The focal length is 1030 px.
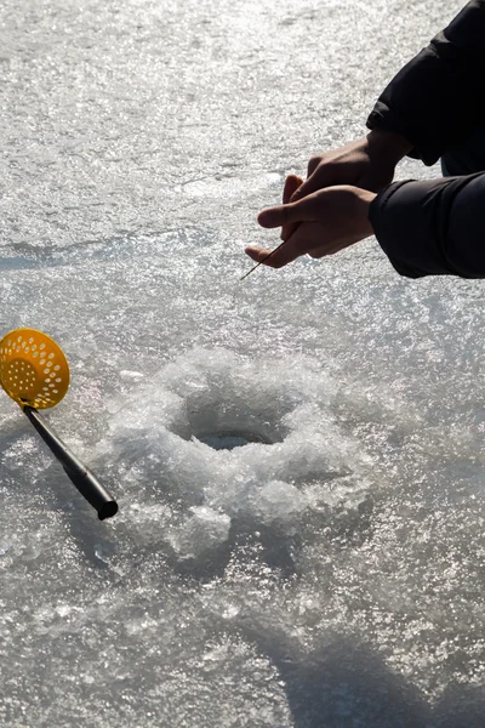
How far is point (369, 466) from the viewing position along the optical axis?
1665mm

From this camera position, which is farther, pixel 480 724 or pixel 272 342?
pixel 272 342

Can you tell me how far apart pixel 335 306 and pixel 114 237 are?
554 millimetres

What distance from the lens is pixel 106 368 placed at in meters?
1.91

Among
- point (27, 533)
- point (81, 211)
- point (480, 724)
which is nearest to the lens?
point (480, 724)

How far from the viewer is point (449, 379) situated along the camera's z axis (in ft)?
6.22

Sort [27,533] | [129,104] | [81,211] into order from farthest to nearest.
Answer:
[129,104] → [81,211] → [27,533]

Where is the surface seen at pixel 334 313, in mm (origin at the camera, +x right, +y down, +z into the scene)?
(185, -102, 2086)

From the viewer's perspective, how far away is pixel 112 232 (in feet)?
7.72

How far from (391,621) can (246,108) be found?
182cm

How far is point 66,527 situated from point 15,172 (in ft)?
4.17

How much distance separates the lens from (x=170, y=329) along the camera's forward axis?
6.67 feet

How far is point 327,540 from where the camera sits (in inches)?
60.2

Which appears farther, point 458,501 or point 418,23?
point 418,23

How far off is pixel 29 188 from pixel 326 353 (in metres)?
0.95

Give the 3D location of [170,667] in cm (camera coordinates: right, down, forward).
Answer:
(-9, 39, 133)

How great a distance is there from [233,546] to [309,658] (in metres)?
0.22

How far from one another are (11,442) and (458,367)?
2.70ft

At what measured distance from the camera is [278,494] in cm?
156

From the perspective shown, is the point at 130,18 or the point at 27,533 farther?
the point at 130,18

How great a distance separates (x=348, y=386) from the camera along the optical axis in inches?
73.2

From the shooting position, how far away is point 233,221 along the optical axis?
94.5 inches

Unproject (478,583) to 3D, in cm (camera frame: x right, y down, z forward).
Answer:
(33, 31, 146)
